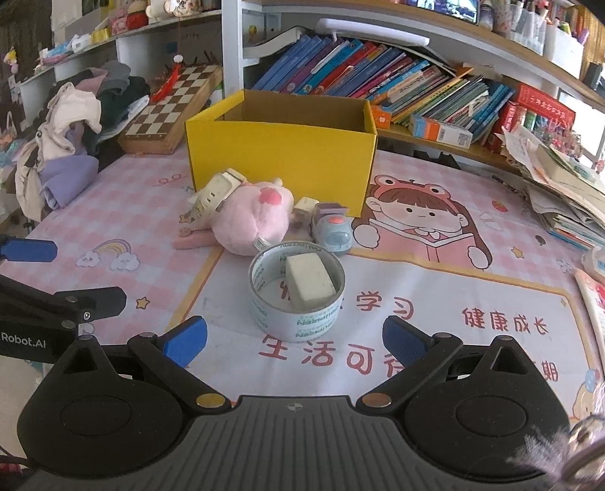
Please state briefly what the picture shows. The picture shows a robotic gripper in front of a cluttered desk with a cartoon mat, a yellow box, soft toys and a shelf of books.
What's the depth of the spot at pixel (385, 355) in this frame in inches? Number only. 8.9
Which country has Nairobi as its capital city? Nairobi is the capital city of Kenya.
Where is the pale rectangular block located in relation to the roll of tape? Inside the roll's opening.
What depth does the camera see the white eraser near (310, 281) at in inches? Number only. 9.2
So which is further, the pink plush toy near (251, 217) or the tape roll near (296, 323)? pink plush toy
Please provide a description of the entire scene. A black robotic gripper with blue pads faces a desk covered by a pink checked mat with cartoon illustrations and Chinese lettering. A yellow open box, a pink plush toy and a roll of tape with a pale block rest on the mat. Shelves of books stand behind them, with a heap of clothing to the left and stacked papers to the right.
